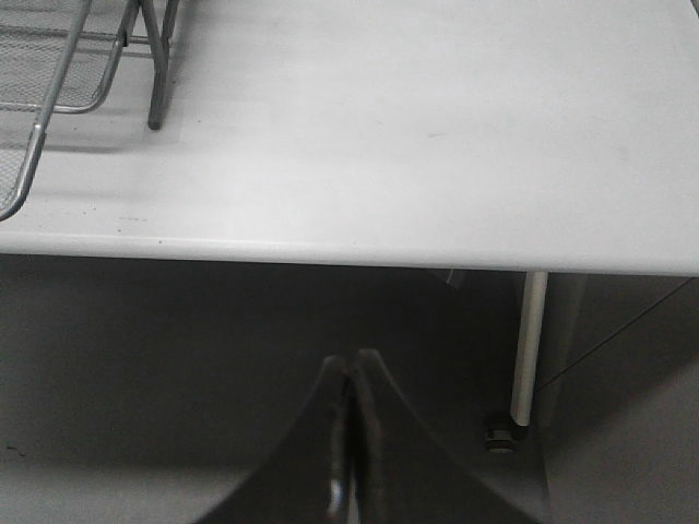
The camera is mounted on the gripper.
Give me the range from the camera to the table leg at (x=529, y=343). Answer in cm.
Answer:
95.4
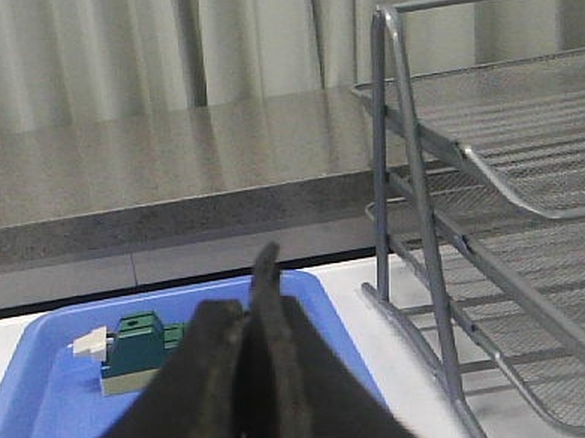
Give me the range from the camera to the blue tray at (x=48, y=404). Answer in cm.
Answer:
55.4
